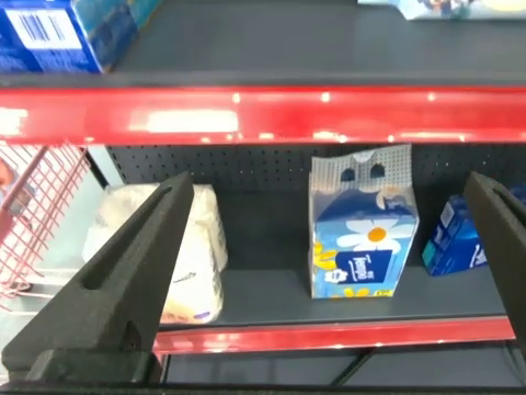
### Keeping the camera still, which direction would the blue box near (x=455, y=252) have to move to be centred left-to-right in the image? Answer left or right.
left

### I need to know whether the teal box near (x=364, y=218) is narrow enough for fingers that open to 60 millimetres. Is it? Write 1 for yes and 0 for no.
0

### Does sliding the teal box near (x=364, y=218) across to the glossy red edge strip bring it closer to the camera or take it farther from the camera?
closer

